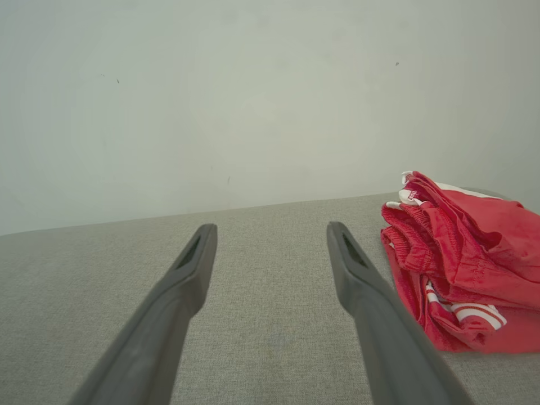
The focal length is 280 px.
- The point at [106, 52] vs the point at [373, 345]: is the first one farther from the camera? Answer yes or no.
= yes
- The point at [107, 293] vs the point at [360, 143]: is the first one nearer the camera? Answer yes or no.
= yes
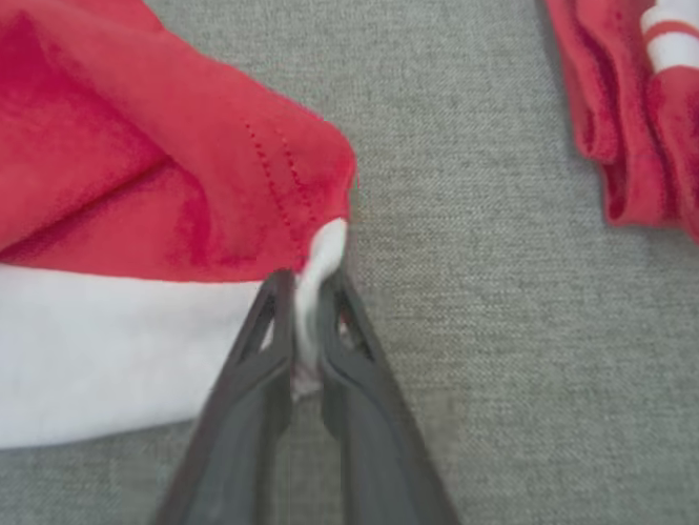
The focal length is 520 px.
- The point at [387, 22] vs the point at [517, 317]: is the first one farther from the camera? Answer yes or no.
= yes
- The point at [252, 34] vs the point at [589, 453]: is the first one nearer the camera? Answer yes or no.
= no
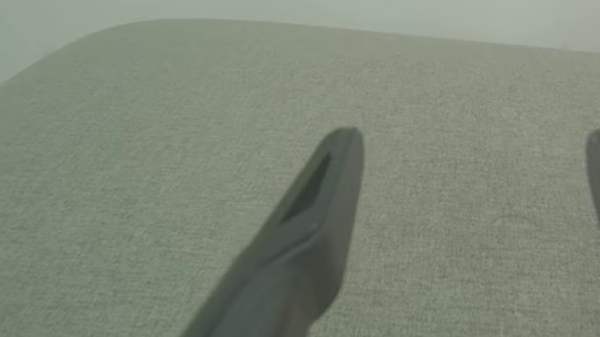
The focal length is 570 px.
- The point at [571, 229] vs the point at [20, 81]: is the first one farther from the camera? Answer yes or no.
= no
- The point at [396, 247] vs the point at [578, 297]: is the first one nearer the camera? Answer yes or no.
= no
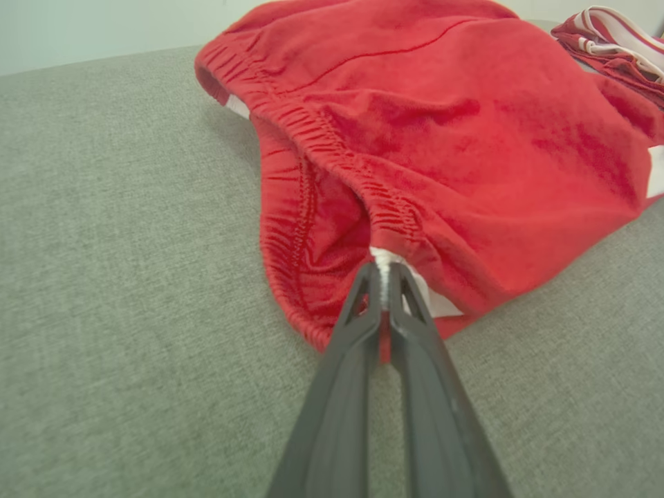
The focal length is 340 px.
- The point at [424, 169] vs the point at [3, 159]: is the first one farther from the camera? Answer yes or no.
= no
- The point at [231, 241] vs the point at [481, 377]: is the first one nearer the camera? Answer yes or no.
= no
